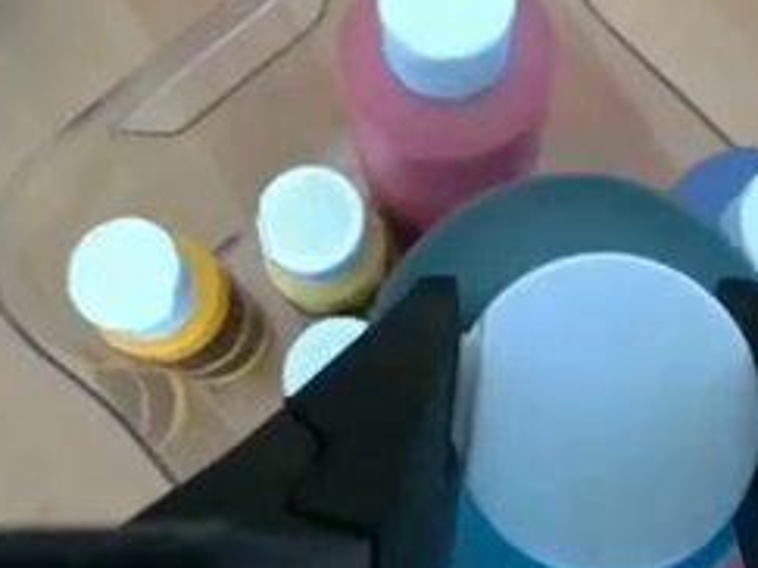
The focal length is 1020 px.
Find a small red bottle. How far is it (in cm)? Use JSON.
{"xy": [447, 35], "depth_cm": 19.5}
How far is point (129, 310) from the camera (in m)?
0.240
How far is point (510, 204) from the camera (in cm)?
11.4
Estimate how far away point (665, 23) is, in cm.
38.2
